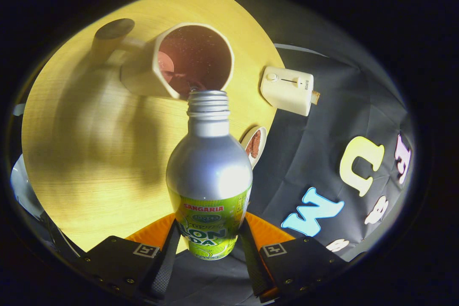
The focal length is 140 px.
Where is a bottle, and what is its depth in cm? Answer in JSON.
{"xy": [209, 178], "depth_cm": 7.8}
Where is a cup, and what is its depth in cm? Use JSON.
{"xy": [185, 61], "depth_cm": 14.6}
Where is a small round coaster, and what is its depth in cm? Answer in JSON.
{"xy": [254, 145], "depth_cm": 48.1}
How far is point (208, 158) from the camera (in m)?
0.080
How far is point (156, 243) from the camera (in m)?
0.080
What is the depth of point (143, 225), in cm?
25.4
